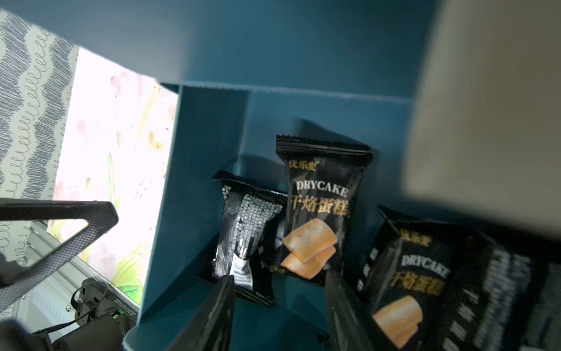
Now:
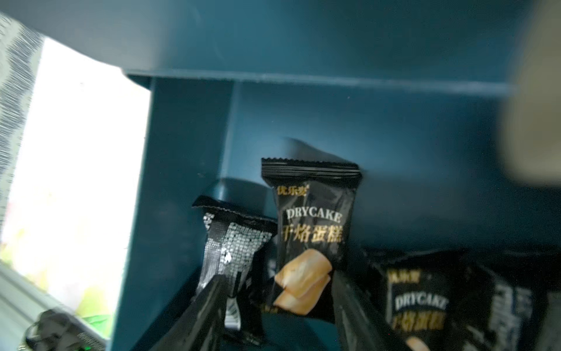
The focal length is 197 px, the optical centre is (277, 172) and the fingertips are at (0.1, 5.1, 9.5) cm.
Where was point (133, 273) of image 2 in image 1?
[161, 237]
